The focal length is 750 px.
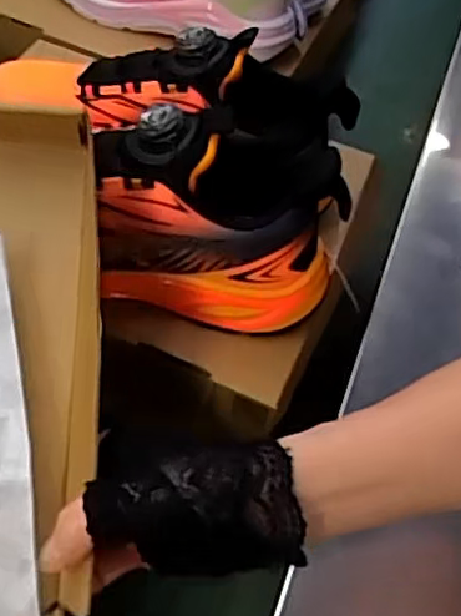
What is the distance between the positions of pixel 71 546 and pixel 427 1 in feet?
3.145

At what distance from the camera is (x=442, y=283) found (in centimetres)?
66.4

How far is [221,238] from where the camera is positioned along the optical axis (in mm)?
432

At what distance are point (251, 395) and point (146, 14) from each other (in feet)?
1.209

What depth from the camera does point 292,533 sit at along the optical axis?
35.9cm

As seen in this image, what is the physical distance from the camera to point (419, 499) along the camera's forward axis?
387 millimetres

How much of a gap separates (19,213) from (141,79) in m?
0.136

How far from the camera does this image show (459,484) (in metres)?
0.389

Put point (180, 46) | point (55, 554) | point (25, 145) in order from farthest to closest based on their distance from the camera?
point (180, 46), point (25, 145), point (55, 554)

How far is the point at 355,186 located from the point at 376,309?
10.2 cm

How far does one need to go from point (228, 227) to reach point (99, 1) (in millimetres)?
343

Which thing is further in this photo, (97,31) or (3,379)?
(97,31)

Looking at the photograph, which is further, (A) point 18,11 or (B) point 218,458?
(A) point 18,11

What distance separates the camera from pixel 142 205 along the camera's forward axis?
0.428 metres

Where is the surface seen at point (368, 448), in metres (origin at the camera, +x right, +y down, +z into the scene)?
(0.063, 0.064, 0.375)

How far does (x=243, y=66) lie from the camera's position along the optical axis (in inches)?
18.74

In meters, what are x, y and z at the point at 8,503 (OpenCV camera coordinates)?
(-0.103, 0.089, 0.357)

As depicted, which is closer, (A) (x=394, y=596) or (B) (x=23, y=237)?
(B) (x=23, y=237)

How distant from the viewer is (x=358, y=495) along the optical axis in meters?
0.376

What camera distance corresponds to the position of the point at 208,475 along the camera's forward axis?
355 millimetres

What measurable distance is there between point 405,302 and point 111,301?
270 millimetres

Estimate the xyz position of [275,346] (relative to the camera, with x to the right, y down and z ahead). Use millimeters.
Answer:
(28, 22, 488)

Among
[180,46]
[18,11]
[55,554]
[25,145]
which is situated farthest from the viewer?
[18,11]
